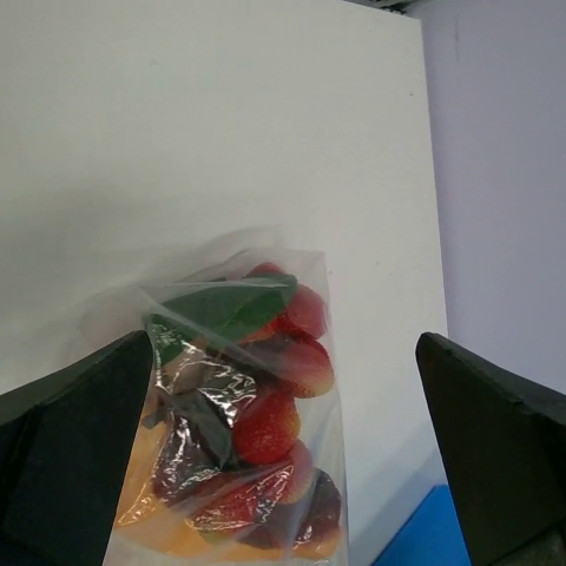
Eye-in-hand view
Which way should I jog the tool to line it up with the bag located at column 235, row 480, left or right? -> Left
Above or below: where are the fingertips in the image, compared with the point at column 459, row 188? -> Below
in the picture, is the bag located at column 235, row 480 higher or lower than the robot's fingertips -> Lower
